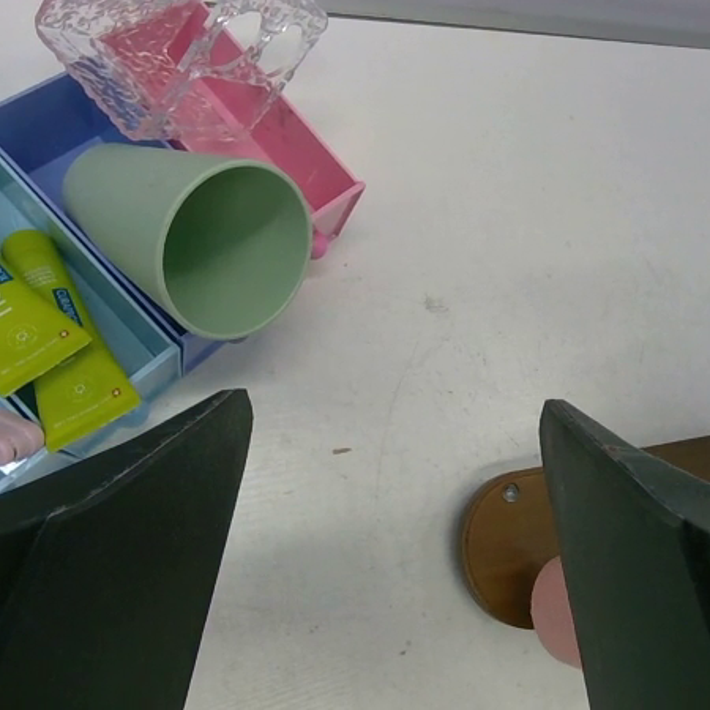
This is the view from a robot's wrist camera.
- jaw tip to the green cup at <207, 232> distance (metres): 0.234
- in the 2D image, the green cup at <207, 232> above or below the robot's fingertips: above
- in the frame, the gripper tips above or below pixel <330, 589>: above
